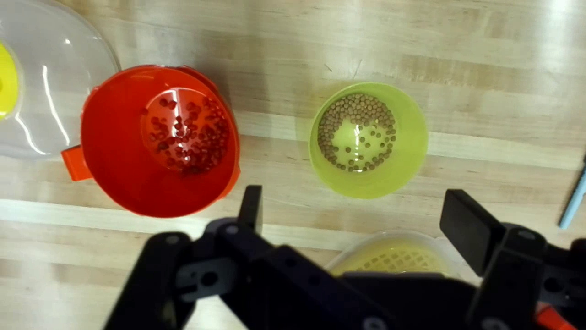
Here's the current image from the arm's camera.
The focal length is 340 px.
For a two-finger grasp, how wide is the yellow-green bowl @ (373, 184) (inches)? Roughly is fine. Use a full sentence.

The yellow-green bowl @ (373, 184) has a width of 5 inches.

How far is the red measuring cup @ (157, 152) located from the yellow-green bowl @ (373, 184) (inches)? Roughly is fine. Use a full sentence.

The vector from the red measuring cup @ (157, 152) to the yellow-green bowl @ (373, 184) has a length of 10 inches.

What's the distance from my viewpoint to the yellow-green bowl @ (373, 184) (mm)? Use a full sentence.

The yellow-green bowl @ (373, 184) lies at roughly 368 millimetres from the camera.

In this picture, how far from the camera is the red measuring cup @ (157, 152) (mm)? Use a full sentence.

The estimated depth of the red measuring cup @ (157, 152) from the camera is 376 millimetres.

